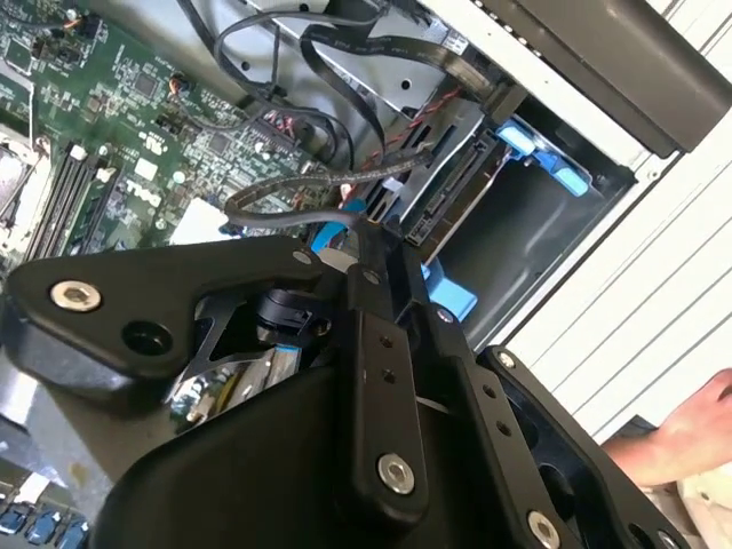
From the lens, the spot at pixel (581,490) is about 9.2 centimetres away.
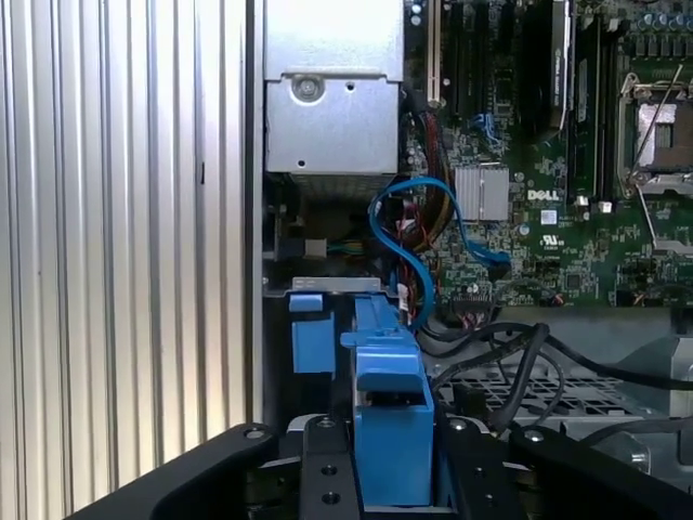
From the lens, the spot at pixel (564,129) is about 35.0 centimetres away.
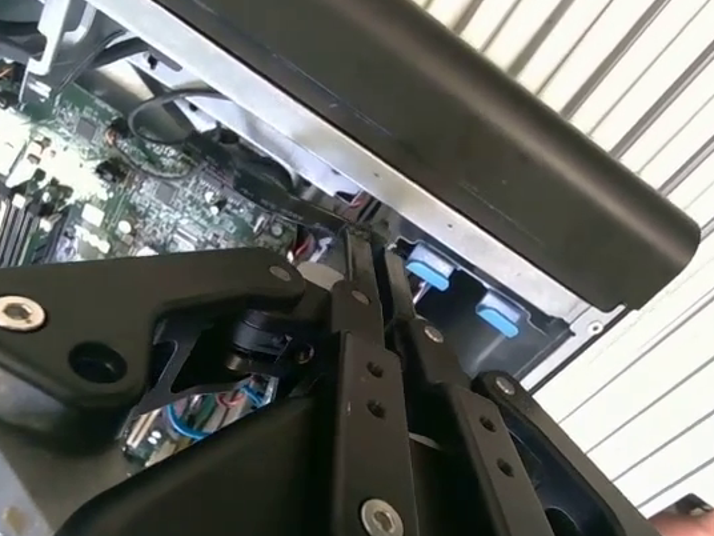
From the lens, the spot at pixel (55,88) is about 18.0 centimetres away.
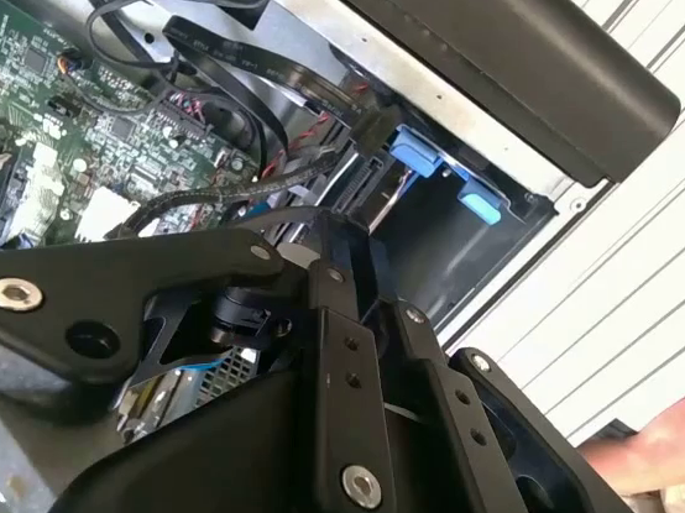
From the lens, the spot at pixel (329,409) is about 7.5 centimetres away.
